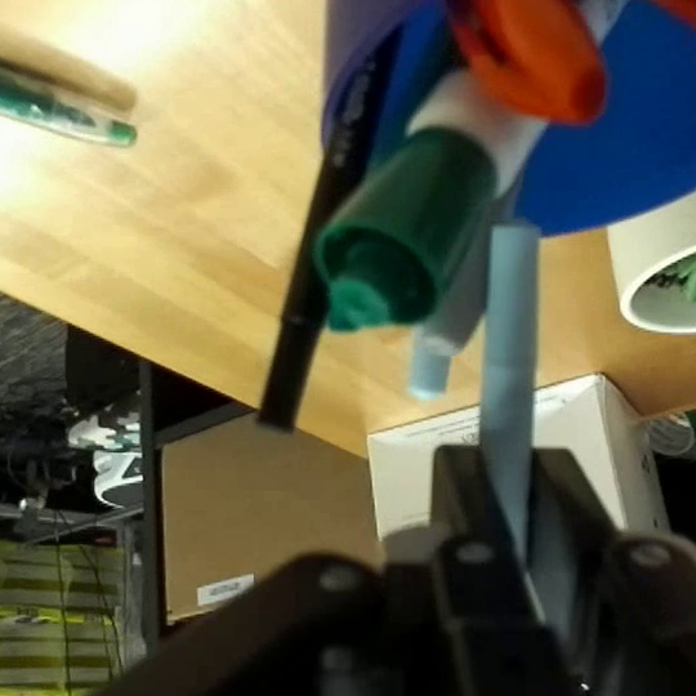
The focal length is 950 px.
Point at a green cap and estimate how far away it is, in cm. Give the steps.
Pixel: (395, 241)
Endpoints: (338, 330), (466, 138)
Apparent size = √((466 − 338)² + (330 − 138)²) = 231 px
True size ≈ 3.0 cm
Depth = focal length × true size ÷ apparent size = 950 × 3.0 ÷ 231 = 12.3 cm
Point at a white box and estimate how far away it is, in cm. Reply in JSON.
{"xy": [589, 424], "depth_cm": 55.1}
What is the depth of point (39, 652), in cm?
352.3
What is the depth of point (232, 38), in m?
0.268
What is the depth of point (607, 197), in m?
0.188
